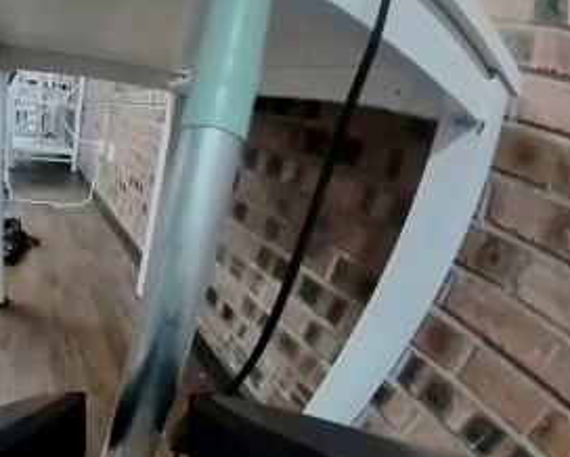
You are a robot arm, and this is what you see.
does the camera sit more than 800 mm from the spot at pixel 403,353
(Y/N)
N
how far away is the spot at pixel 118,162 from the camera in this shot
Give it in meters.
1.416 m
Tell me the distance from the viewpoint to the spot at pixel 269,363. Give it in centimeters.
64.7 cm
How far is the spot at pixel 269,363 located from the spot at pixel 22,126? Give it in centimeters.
309.8 cm
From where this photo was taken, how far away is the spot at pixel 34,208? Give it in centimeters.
134.7 cm
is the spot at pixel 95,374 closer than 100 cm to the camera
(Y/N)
Y
